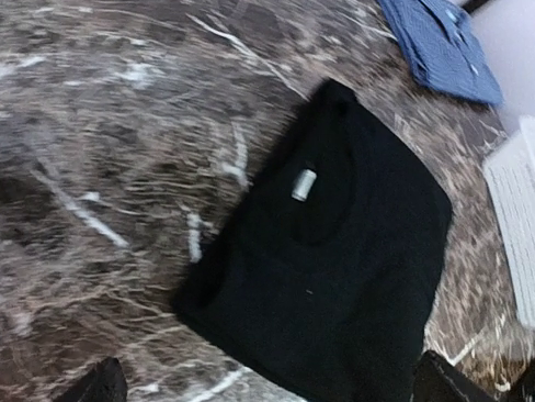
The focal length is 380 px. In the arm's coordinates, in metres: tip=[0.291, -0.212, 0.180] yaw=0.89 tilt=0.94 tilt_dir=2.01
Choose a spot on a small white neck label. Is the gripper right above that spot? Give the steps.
Small white neck label: pixel (305, 182)
Going straight down, the gripper lands at: (139, 345)
Error right in the image ≈ 0.128 m
Error up in the image ≈ 0.136 m
Image right, in the arm's axes = (cos(yaw), sin(yaw)) = (cos(0.89), sin(0.89)) = (0.629, 0.777)
Image up, in the arm's axes = (-sin(yaw), cos(yaw)) = (-0.777, 0.629)
Move = error right × image right + error up × image up = 0.128 × (0.629, 0.777) + 0.136 × (-0.777, 0.629) = (-0.025, 0.185) m
Target = tip + move = (0.291, -0.212) + (-0.025, 0.185) = (0.266, -0.027) m
Distance to move = √((-0.025)² + 0.185²) = 0.187 m
Lined up (within 0.02 m)? 0.187 ≥ 0.02, so no
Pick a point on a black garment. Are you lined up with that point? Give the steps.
Black garment: pixel (314, 290)
Going straight down, the gripper lands at: (139, 345)
Error right in the image ≈ 0.135 m
Error up in the image ≈ 0.045 m
Image right, in the arm's axes = (cos(yaw), sin(yaw)) = (cos(0.89), sin(0.89)) = (0.629, 0.777)
Image up, in the arm's axes = (-sin(yaw), cos(yaw)) = (-0.777, 0.629)
Move = error right × image right + error up × image up = 0.135 × (0.629, 0.777) + 0.045 × (-0.777, 0.629) = (0.050, 0.133) m
Target = tip + move = (0.291, -0.212) + (0.050, 0.133) = (0.341, -0.079) m
Distance to move = √(0.050² + 0.133²) = 0.142 m
Lined up (within 0.02 m)? 0.142 ≥ 0.02, so no
